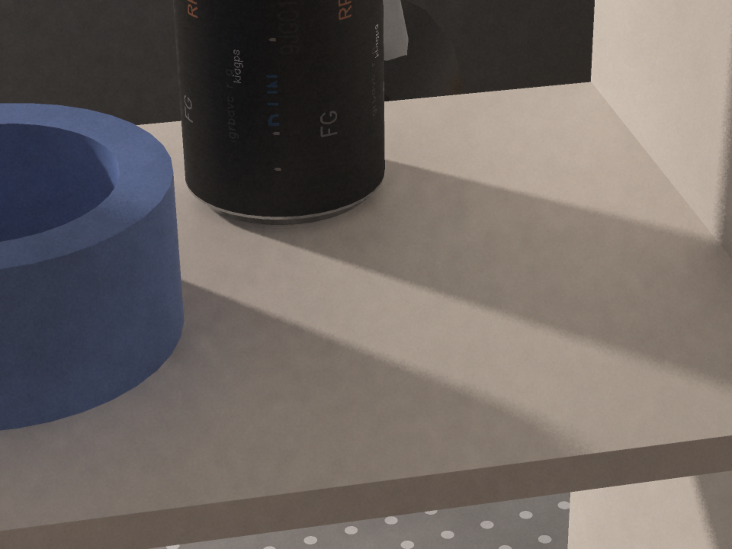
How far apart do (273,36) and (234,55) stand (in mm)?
14

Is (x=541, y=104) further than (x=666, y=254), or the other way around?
(x=541, y=104)

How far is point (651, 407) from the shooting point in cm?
48.8

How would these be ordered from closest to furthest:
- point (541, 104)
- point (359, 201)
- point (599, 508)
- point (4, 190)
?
point (4, 190) → point (359, 201) → point (541, 104) → point (599, 508)

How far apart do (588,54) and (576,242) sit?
76.7 cm

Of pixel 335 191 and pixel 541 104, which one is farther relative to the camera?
pixel 541 104

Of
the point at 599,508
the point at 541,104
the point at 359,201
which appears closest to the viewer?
the point at 359,201

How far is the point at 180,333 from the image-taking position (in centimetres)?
52.2

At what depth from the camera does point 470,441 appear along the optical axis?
1.557ft

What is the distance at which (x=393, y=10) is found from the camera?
91.9cm

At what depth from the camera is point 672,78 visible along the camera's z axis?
1.947ft

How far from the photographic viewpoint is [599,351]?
51.3 cm

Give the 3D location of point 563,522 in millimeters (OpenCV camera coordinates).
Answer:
(96, 121, 889)

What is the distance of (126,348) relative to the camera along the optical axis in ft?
1.61

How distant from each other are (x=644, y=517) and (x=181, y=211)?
21.2cm

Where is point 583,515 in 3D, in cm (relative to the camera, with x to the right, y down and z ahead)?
(9.0, 10.0, 75.5)

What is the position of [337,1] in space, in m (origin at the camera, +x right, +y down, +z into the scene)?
(-0.009, -0.082, 0.548)

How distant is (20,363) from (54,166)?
0.09 meters

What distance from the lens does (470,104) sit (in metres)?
0.66

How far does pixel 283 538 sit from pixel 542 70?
53.4 cm

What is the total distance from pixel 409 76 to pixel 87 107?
0.34 m

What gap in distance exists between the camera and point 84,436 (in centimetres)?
47.9

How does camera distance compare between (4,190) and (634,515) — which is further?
(634,515)
